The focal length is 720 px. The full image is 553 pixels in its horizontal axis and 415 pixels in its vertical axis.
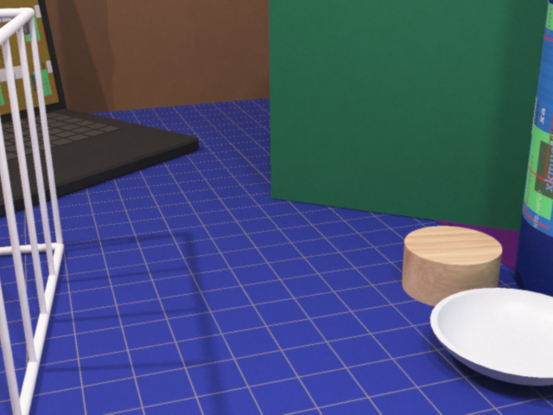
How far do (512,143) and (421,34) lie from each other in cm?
9.3

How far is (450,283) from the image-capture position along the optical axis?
1.270 ft

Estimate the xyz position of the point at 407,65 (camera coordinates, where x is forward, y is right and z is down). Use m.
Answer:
(0.479, 0.087, -0.094)

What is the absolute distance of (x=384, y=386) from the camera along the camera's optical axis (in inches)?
12.86

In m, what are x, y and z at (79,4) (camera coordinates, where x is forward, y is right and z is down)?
(0.804, -0.223, -0.229)

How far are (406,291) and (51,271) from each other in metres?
0.206

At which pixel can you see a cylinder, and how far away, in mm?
[448,263], 384 mm

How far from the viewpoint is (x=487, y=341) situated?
1.164 ft

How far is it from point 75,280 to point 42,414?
0.421 feet

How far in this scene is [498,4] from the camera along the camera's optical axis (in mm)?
446

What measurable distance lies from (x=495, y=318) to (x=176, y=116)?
0.509 metres

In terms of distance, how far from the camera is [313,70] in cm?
50.4

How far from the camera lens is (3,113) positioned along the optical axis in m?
0.733

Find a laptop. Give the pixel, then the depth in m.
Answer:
[71,132], 0.691 m

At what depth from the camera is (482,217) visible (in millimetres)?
495

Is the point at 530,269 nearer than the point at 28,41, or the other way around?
the point at 530,269

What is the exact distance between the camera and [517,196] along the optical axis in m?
0.482

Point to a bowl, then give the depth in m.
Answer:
[520,335], 0.359 m
